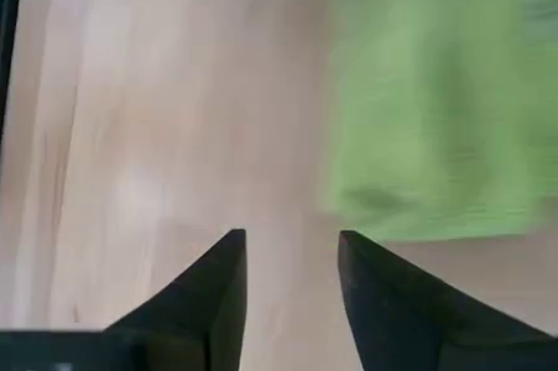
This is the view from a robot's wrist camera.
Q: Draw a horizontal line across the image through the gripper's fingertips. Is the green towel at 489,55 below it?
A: no
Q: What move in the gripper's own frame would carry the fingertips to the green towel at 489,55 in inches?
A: right by 3.2 in / up by 2.0 in / forward by 2.6 in
